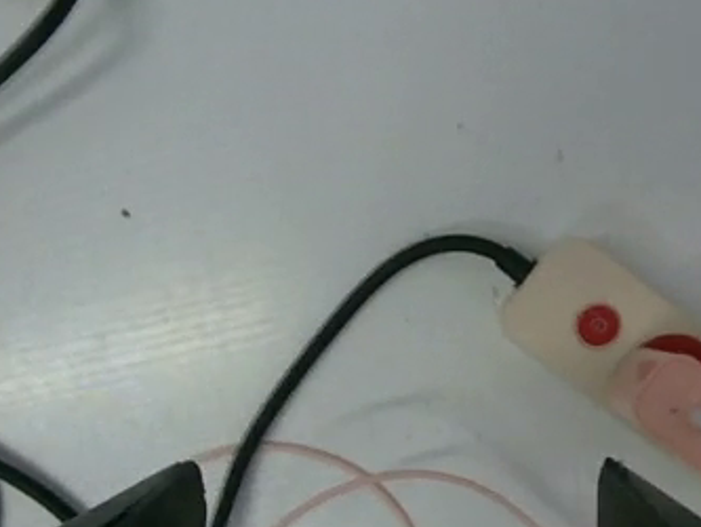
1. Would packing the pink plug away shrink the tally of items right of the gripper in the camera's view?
yes
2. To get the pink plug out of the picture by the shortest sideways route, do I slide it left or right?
right
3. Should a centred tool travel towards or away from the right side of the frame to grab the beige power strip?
towards
